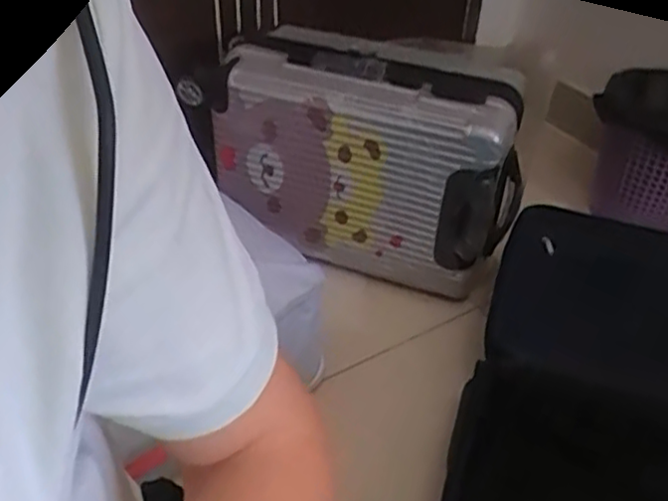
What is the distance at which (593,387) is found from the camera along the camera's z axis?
35.46 inches

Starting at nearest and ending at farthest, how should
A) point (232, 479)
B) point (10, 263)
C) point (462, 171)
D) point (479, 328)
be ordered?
point (10, 263), point (232, 479), point (462, 171), point (479, 328)

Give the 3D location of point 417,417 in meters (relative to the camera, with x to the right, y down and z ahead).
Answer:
(0.126, 0.253, 1.048)

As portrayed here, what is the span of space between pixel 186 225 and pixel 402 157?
0.769m

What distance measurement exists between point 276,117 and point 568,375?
575 millimetres

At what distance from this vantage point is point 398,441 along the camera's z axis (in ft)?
3.488

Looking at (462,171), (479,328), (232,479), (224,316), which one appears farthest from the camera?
(479,328)

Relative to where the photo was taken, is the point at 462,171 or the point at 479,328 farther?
the point at 479,328

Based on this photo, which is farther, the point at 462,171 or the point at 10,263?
the point at 462,171

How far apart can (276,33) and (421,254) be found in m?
0.468

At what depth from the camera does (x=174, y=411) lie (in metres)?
0.285

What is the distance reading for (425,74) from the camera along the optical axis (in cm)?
102.7

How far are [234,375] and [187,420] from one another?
0.027m

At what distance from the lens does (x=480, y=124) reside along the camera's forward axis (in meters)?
0.948

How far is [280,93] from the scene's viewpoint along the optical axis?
1075 mm

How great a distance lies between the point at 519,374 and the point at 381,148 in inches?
14.96

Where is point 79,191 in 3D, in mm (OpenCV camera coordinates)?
(-79, -18, 215)

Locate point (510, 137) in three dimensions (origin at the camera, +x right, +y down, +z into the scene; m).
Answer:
(0.267, -0.170, 1.042)

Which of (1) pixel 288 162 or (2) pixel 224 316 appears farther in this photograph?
(1) pixel 288 162

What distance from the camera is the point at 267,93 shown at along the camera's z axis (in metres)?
1.082

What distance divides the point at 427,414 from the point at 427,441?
4.0 cm

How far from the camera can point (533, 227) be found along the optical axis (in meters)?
1.077

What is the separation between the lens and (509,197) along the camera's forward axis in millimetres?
1091
